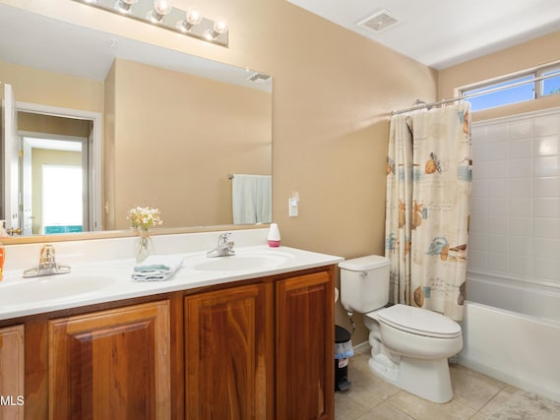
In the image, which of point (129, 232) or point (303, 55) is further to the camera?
point (303, 55)

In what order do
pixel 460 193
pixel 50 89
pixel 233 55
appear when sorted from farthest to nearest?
pixel 460 193 → pixel 233 55 → pixel 50 89

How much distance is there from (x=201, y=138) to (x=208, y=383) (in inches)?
47.6

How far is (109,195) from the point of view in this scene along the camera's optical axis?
1472 mm

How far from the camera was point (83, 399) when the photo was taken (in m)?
0.92

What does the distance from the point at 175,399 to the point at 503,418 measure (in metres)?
1.80

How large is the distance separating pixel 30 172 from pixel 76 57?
0.56 m

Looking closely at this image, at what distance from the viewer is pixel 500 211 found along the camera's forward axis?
2.79 m

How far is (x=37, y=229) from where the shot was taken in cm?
131

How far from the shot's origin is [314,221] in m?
2.23

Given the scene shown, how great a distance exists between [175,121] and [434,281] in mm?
2112

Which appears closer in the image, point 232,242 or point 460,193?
point 232,242

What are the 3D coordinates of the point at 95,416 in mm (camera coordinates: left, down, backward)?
(559, 627, -937)

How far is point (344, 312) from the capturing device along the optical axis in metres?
2.40

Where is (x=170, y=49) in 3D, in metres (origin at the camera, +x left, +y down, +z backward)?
(0.57, -0.83, -1.62)

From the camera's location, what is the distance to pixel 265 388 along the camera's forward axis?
4.35 ft

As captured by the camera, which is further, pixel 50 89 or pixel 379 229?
pixel 379 229

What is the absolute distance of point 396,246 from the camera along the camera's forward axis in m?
2.60

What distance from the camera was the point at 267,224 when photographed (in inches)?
77.7

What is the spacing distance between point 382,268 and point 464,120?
3.85 ft

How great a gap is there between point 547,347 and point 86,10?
3.10 m

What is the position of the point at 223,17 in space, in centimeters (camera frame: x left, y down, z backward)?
(32, -110, -179)

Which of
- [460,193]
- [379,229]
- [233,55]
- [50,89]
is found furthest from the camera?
[379,229]
